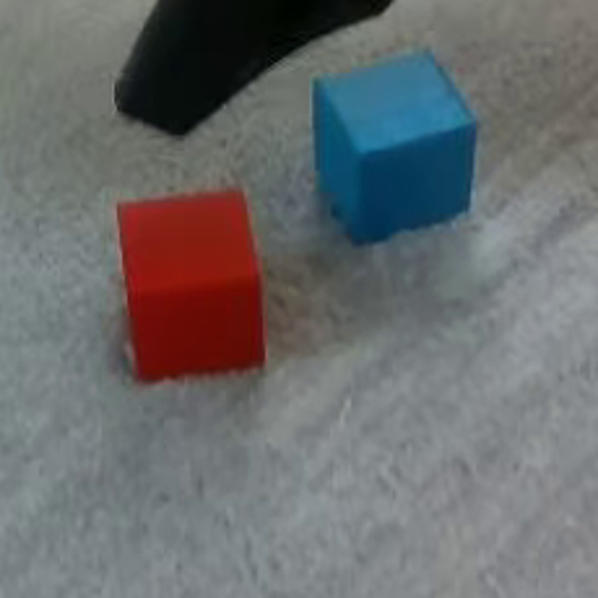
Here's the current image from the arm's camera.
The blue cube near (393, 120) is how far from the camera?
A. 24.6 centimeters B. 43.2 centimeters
B
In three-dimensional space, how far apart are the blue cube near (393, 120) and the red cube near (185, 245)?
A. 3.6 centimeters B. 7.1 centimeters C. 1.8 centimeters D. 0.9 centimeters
B
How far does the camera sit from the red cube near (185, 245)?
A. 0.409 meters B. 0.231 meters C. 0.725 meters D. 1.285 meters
A
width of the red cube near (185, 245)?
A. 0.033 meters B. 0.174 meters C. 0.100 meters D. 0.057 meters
A
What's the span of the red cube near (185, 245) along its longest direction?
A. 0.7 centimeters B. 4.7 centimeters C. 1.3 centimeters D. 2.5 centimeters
B
